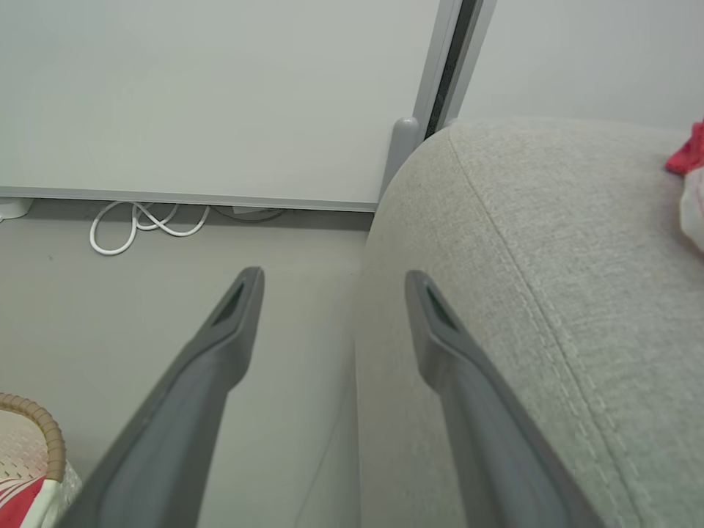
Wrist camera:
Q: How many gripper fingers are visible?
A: Two fingers
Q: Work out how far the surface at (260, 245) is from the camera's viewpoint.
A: Roughly 65.5 cm.
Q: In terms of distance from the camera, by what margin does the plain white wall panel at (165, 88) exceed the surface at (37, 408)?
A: Roughly 24.0 cm.
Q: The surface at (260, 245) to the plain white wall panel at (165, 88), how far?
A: Roughly 28.8 cm.
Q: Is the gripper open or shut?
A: It is open
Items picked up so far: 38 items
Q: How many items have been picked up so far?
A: So far, 38 items have been picked up.
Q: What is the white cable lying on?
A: Floor
